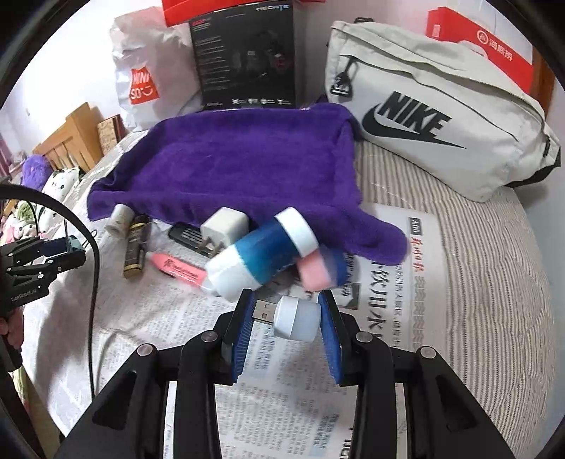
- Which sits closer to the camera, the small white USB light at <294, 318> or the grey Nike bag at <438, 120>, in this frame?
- The small white USB light
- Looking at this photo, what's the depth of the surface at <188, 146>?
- 301 millimeters
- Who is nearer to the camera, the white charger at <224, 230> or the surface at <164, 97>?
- The white charger at <224, 230>
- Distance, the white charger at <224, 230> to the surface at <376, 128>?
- 247 millimeters
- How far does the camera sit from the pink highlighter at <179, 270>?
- 165 millimeters
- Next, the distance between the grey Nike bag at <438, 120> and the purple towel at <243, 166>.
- 252 millimeters
